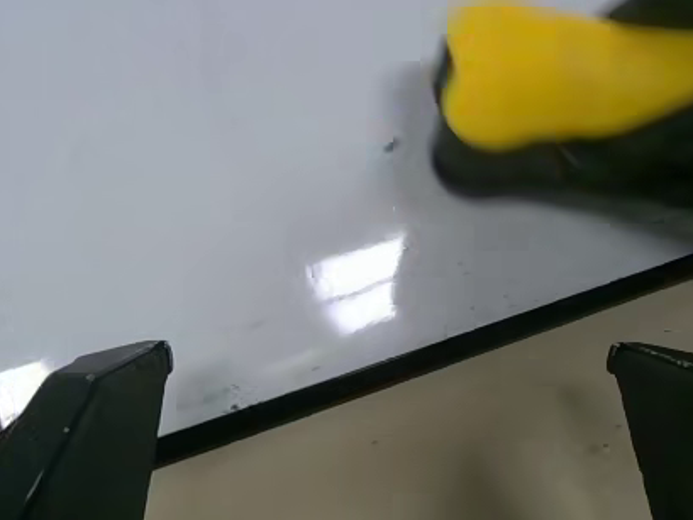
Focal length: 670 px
pixel (656, 409) observed depth (millimetres):
92
farther one between pixel (563, 214) and pixel (253, 388):
pixel (563, 214)
range to pixel (431, 378) (millimetres):
134
pixel (498, 275) camera depth (millimetres):
139
